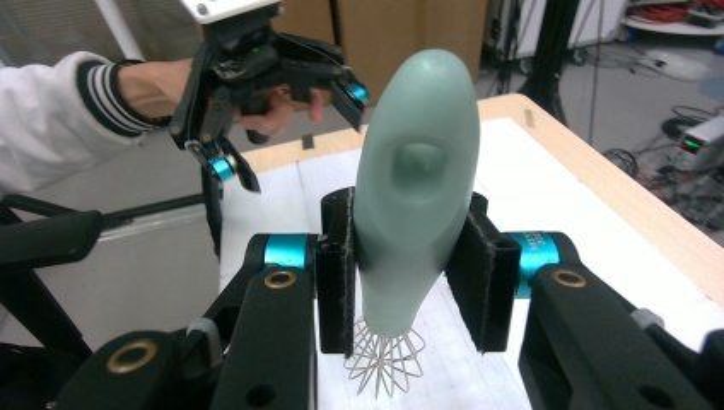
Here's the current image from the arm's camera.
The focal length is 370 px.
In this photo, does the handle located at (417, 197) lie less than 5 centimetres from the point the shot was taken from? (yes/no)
no

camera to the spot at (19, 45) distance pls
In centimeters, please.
174.7

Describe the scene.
A black gripper holds a whisk by its pale green handle, with the wire end pointing down over a wooden table covered in white paper. On the left, a person in a white sleeve with a striped cuff holds another black gripper device. Cables and equipment are visible in the background.

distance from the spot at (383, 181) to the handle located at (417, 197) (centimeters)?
0.8

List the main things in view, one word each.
Whisk, grippers, table, paper, hand, cables, chair

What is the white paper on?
The wooden table

